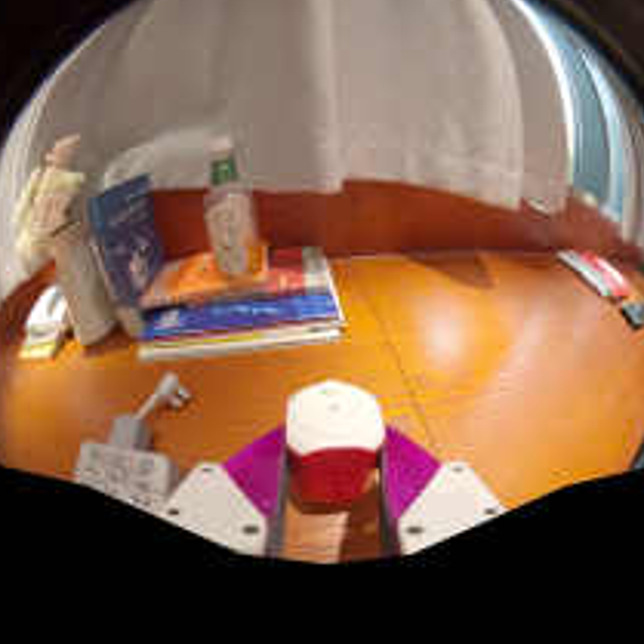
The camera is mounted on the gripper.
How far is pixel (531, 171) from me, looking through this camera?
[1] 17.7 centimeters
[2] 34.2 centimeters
2

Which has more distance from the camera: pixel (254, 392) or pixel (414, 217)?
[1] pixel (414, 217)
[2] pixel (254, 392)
1

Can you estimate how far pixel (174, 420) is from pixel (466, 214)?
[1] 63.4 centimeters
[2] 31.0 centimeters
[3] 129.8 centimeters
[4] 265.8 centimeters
1

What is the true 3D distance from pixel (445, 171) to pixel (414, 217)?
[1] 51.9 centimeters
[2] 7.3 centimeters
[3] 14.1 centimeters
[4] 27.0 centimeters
3

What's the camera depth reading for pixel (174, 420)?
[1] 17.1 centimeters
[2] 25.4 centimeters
2

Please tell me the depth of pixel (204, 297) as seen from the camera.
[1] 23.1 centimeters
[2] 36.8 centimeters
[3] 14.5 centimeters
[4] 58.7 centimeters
2

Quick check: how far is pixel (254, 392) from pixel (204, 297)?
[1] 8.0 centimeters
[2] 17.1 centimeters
2

